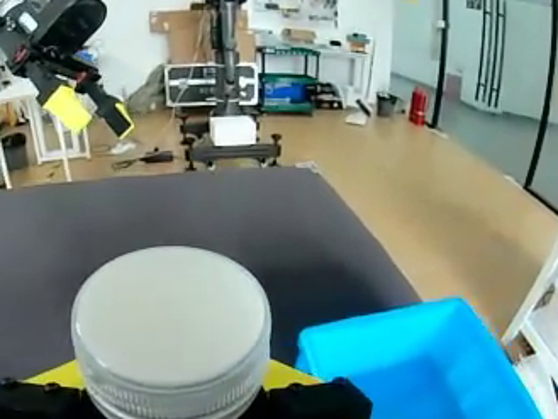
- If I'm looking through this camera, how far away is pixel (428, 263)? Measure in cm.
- ~179.6 cm
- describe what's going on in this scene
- a gripper is holding a round container with a white lid over a dark grey table. an open blue bin sits at the right of the table. behind it is a workshop or lab with a wood-coloured floor, robot equipment, shelves and glass doors.
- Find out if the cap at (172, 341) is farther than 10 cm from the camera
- no
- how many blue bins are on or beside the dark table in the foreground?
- just one
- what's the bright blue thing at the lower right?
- an open plastic bin
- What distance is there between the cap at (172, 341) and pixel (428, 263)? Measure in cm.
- ~193.6 cm
